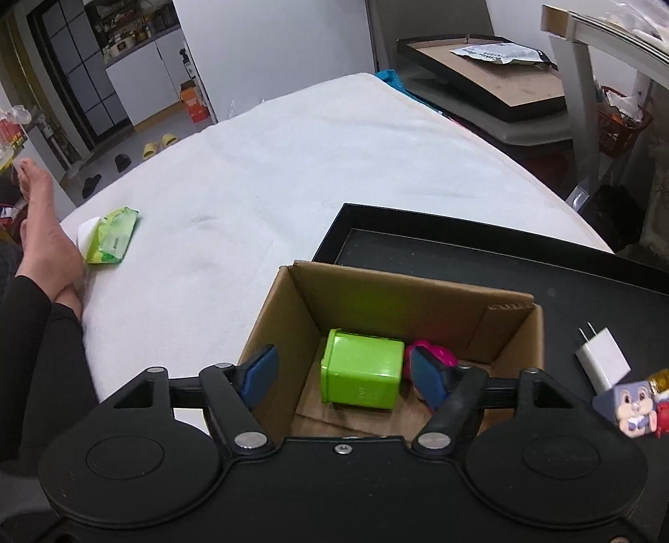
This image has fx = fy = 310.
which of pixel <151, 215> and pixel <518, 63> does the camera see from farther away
Pixel <518, 63>
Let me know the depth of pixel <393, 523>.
0.036 m
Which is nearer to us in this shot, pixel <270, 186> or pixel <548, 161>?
Pixel <270, 186>
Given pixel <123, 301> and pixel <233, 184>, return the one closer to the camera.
Pixel <123, 301>
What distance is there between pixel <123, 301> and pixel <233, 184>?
0.229 m
